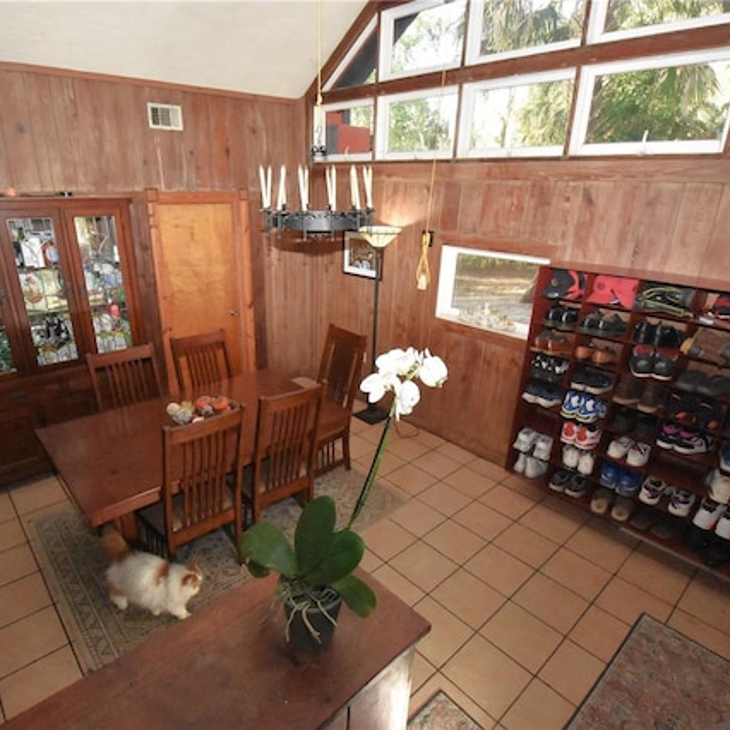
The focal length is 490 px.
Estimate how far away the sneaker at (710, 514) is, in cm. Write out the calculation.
Opposite edges: (715, 501), (701, 529)
Actual size across the view ≈ 16.8 cm
Size in the image = √((715 − 701)² + (529 − 501)²) = 31 px
Distance = focal length × actual size / size in the image = 490 × 16.8 / 31 = 265.5 cm
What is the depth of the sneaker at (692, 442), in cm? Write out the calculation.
Opposite edges: (676, 442), (710, 442)
Actual size across the view ≈ 18.4 cm
Size in the image = 710 − 676 = 34 px
Distance = focal length × actual size / size in the image = 490 × 18.4 / 34 = 265.2 cm
